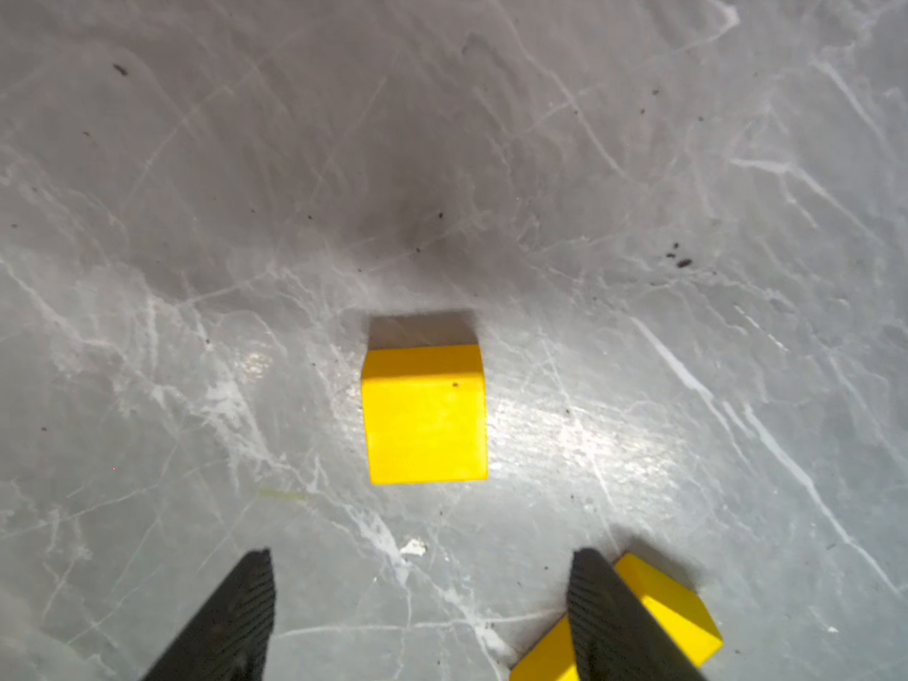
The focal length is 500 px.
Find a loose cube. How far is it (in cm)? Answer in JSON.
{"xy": [422, 412], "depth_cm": 12.3}
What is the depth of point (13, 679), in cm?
17.8
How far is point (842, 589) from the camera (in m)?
0.155
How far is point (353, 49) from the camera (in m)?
0.112
